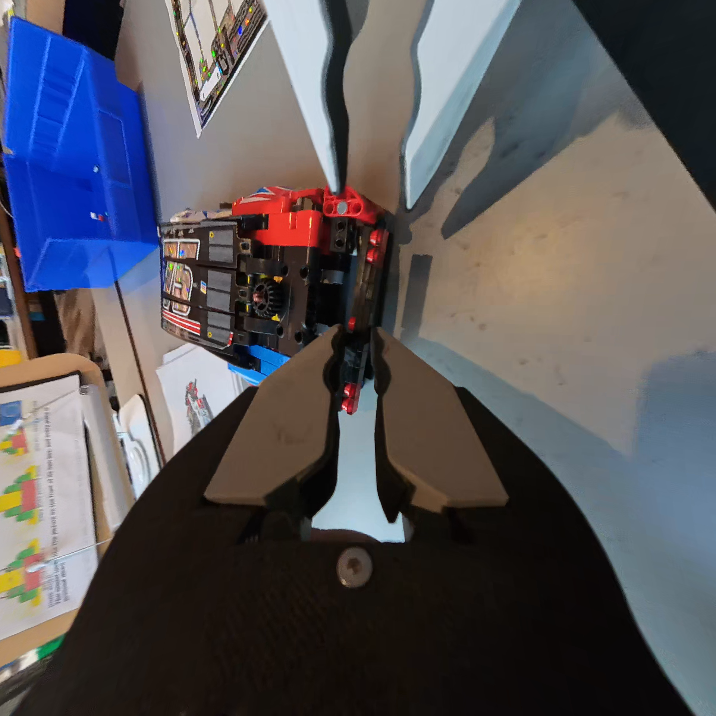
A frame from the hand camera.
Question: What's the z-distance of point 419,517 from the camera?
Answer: 65 millimetres

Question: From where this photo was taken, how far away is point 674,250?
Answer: 105 millimetres

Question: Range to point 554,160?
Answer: 123 millimetres

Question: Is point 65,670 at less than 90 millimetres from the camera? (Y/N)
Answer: Y

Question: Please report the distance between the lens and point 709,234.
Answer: 99 millimetres

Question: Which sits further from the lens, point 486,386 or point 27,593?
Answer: point 27,593

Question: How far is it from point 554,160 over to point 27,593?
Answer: 612 millimetres

